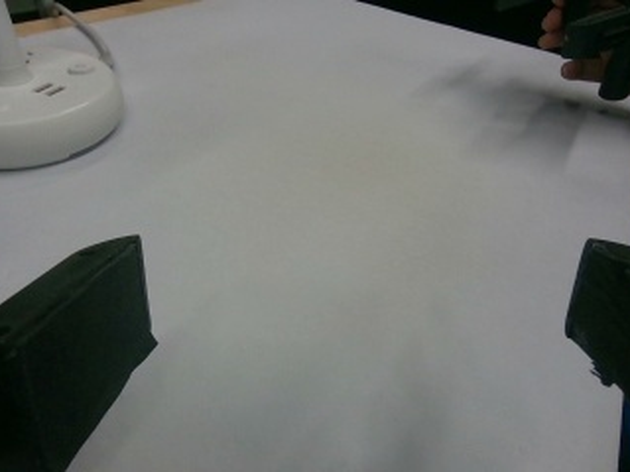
measured depth of the spot at (560,187)	28.8 centimetres
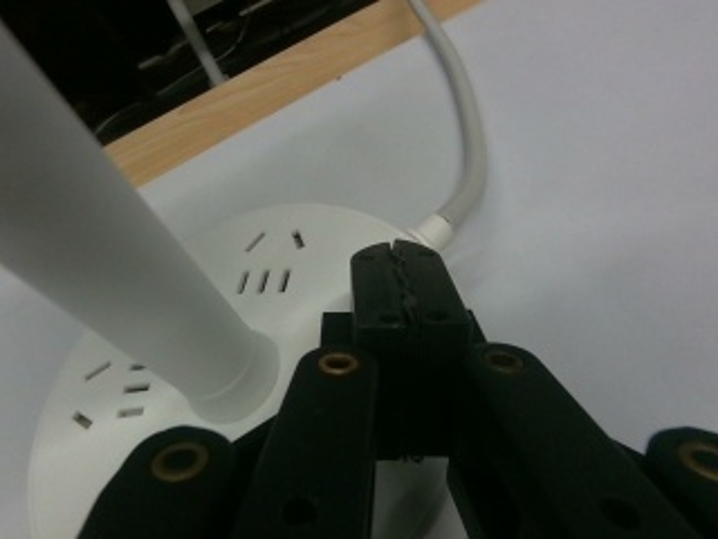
measured depth of the spot at (458,48)	22.9 centimetres
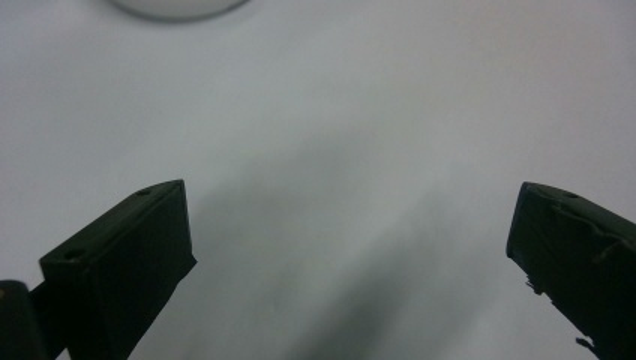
measured depth of the spot at (18,27)	19.0 centimetres
